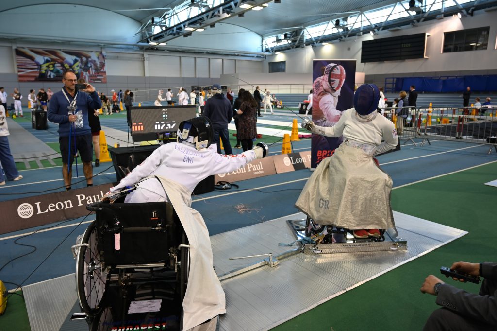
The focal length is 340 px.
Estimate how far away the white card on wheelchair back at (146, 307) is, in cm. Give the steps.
Endpoints: (129, 307), (160, 305)
Physical size: about 22.1 cm
Size in the image = sqrt((160 - 129)^2 + (307 - 305)^2) = 31 px
Depth = focal length * physical size / size in the image = 340 * 22.1 / 31 = 242.4 cm
